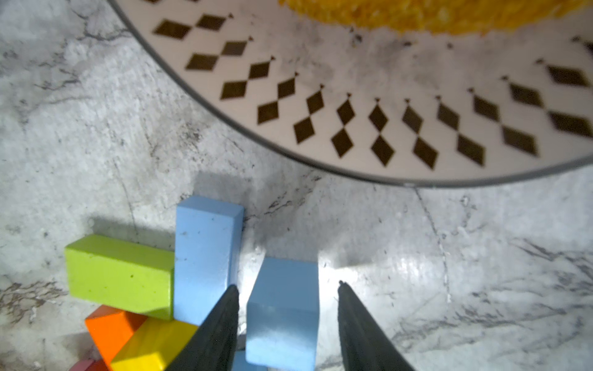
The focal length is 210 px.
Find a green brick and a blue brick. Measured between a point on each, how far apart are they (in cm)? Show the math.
Green brick: at (120, 273), depth ≈ 10.7 cm
Blue brick: at (283, 304), depth ≈ 8.4 cm
Difference across the image ≈ 8.5 cm
Depth difference = 10.7 - 8.4 = 2.3 cm
Total distance = √(difference across the image² + depth difference²) = √(8.5² + 2.3²) = 8.8 cm
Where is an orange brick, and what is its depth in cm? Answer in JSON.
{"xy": [112, 325], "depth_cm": 11.6}
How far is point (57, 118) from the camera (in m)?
0.112
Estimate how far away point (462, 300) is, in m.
0.104
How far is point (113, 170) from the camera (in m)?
0.113
